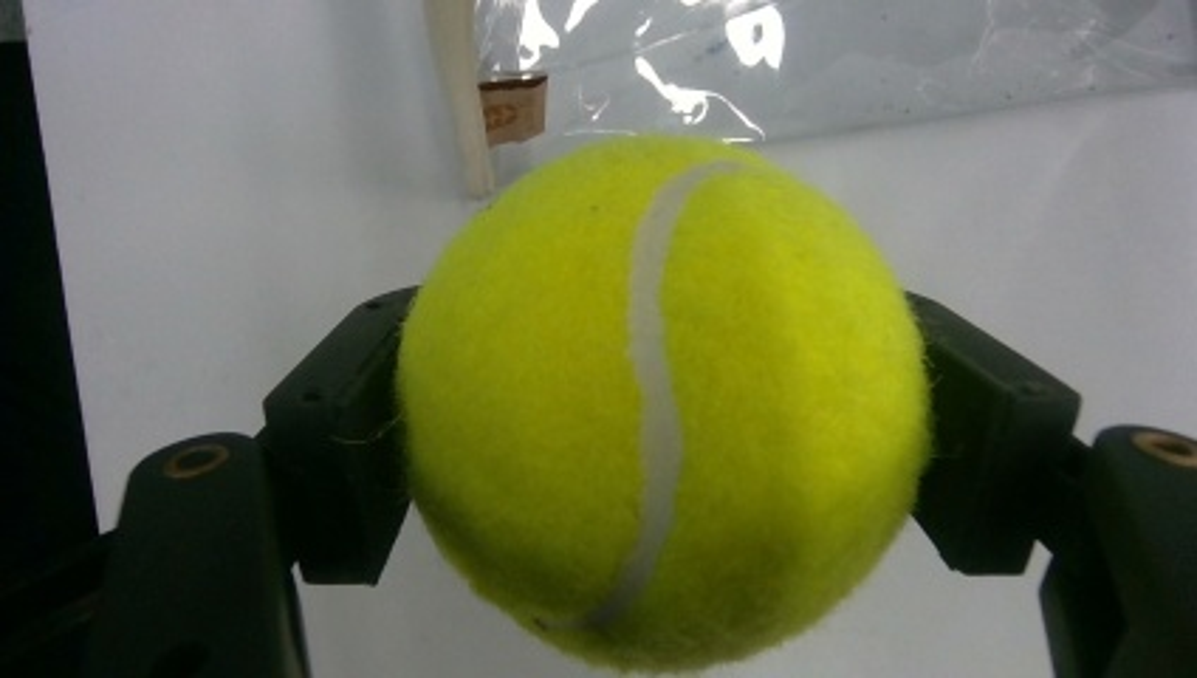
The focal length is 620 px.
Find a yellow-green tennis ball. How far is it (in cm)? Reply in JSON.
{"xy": [662, 379], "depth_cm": 6.2}
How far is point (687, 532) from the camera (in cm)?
6.1
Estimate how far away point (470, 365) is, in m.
0.068
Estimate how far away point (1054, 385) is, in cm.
7.2
